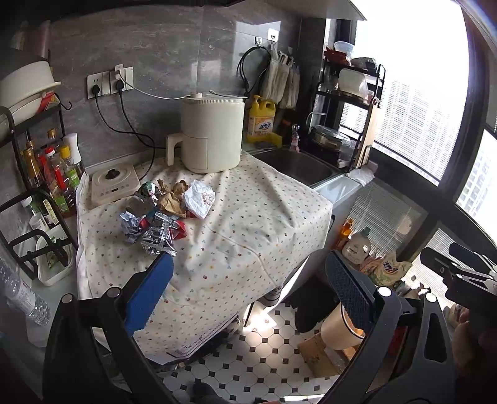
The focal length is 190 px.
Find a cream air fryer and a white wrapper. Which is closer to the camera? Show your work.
Cream air fryer: at (211, 119), depth ≈ 53.5 cm
White wrapper: at (199, 197), depth ≈ 46.8 cm
Comparison: 46.8 < 53.5
Answer: white wrapper
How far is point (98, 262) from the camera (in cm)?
30.7
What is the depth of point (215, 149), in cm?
59.7
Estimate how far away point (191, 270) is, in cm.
33.7
